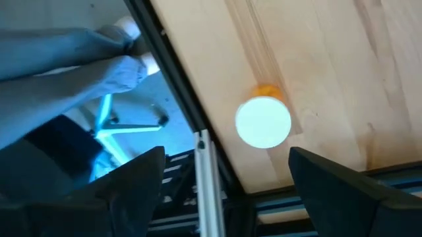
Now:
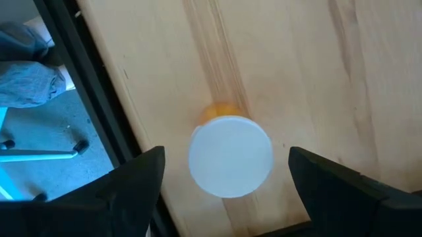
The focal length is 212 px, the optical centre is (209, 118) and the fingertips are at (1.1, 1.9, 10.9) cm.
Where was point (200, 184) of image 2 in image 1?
[245, 140]
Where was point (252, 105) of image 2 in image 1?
[288, 83]
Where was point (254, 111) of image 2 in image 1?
[289, 88]
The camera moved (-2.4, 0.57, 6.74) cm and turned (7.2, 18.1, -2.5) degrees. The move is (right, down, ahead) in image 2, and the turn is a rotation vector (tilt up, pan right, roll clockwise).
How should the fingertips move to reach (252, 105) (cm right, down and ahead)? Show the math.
In image 1: (288, 83)
Lens distortion: small
Without the rotation = (288, 83) rotated by (-7.2, -18.1, 2.5) degrees = (218, 113)
Disparity in x = 218 - 252 = -34 px
Pixels from centre = 218 - 209 = 9 px
Depth = (focal length × move right - pixels from centre × move ahead) / disparity = (212 × (-2.4) - 9 × 6.74) / (-34) = (-508.8 - 60.66) / (-34) = -569.46 / (-34) = 16.7 cm
Right of the camera = (x - centre x) × depth / focal length = (252 - 209) × 16.7 / 212 = 3.4 cm
Down from the camera = (y - centre y) × depth / focal length = (105 - 118) × 16.7 / 212 = -1.0 cm
Offset = (right, down, depth) - fingertips = (3.4, -1.0, 16.7) - (1.1, 1.9, 10.9) = (2.3, -2.9, 5.8) cm
Is that point where the fingertips would close? no
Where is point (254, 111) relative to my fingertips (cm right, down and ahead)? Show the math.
In image 1: (289, 88)
Lens distortion: small
Without the rotation = (289, 88) rotated by (-7.2, -18.1, 2.5) degrees = (219, 118)
Disparity in x = 219 - 254 = -35 px
Pixels from centre = 219 - 209 = 10 px
Depth = (focal length × move right - pixels from centre × move ahead) / disparity = (212 × (-2.4) - 10 × 6.74) / (-35) = (-508.8 - 67.4) / (-35) = -576.2 / (-35) = 16.5 cm
Right of the camera = (x - centre x) × depth / focal length = (254 - 209) × 16.5 / 212 = 3.5 cm
Down from the camera = (y - centre y) × depth / focal length = (111 - 118) × 16.5 / 212 = -0.5 cm
Offset = (right, down, depth) - fingertips = (3.5, -0.5, 16.5) - (1.1, 1.9, 10.9) = (2.4, -2.4, 5.6) cm
Is that point where the fingertips would close? no
